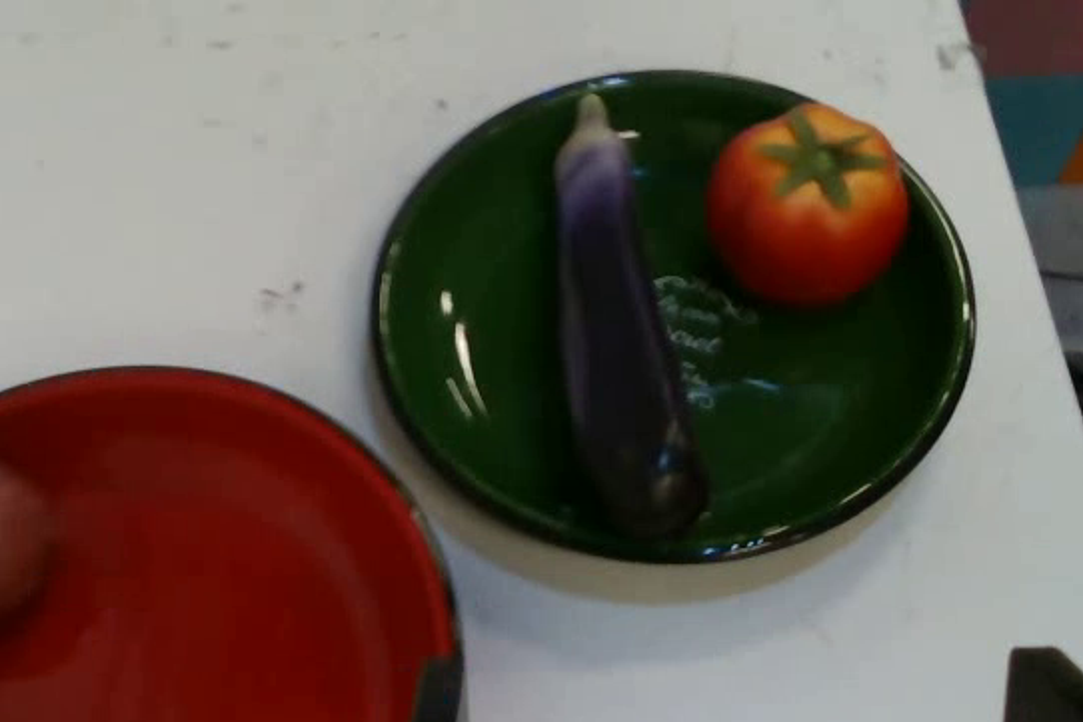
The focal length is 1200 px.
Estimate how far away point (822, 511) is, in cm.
41.3
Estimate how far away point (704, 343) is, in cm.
48.3
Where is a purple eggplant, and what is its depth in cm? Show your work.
Position in the image: (618, 331)
Edge pixels: (560, 332), (658, 310)
Apparent size = sqrt((658 - 560)^2 + (332 - 310)^2) = 100 px
Real size ≈ 3.6 cm
Distance = focal length * real size / apparent size = 1200 * 3.6 / 100 = 43.2 cm
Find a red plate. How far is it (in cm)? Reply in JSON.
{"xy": [190, 663], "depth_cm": 42.8}
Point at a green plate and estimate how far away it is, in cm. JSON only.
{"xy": [470, 341], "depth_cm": 48.8}
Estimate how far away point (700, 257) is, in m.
0.503
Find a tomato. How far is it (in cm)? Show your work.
Position in the image: (808, 201)
Edge pixels: (769, 120), (848, 297)
Apparent size = sqrt((848 - 769)^2 + (297 - 120)^2) = 194 px
Real size ≈ 7.3 cm
Distance = focal length * real size / apparent size = 1200 * 7.3 / 194 = 45.2 cm
